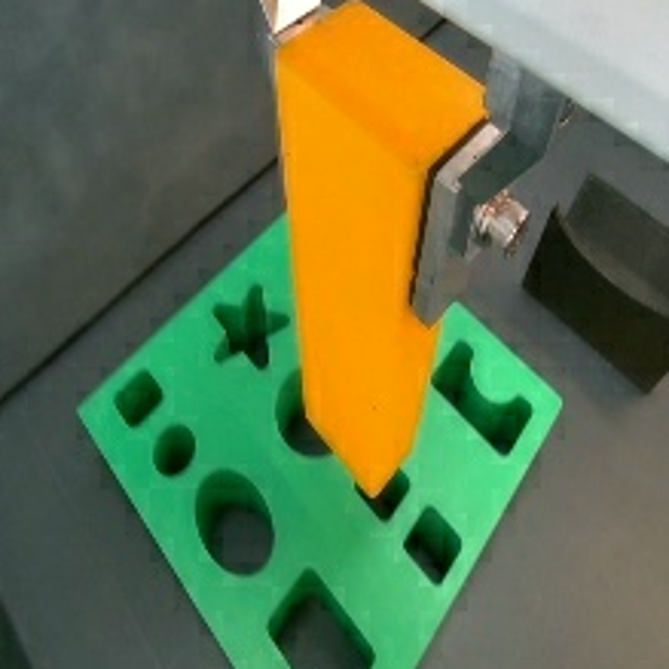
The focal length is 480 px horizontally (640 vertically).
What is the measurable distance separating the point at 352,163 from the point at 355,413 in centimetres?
9.6

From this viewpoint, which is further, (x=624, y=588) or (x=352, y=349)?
(x=624, y=588)

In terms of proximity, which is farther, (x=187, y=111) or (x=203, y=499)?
(x=187, y=111)

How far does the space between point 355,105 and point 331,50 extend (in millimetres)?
18

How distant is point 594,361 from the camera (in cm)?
39.2

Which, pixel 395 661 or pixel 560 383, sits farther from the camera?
pixel 560 383

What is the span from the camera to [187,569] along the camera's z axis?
0.273 m

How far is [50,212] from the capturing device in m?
0.368

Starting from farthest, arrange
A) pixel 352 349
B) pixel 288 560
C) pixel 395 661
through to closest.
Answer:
1. pixel 288 560
2. pixel 395 661
3. pixel 352 349

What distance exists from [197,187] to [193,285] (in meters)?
0.070

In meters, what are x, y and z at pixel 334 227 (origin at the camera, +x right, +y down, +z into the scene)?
(0.000, -0.024, 0.142)

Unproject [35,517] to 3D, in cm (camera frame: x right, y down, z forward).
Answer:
(-20.7, 9.5, 33.0)

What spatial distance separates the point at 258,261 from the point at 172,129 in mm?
133

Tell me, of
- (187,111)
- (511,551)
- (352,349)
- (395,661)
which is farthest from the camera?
(187,111)

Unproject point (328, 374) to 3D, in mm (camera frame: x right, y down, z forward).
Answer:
(-3, 12, 199)

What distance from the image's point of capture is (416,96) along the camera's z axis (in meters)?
0.117

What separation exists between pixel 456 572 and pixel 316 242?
0.621 feet

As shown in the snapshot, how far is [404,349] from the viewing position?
15.8 centimetres

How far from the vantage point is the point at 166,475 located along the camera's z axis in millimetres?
322

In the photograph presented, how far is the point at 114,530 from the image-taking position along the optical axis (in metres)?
0.328

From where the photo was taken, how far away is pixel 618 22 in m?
0.061

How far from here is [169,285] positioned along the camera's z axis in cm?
41.4

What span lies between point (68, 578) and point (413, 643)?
0.224m
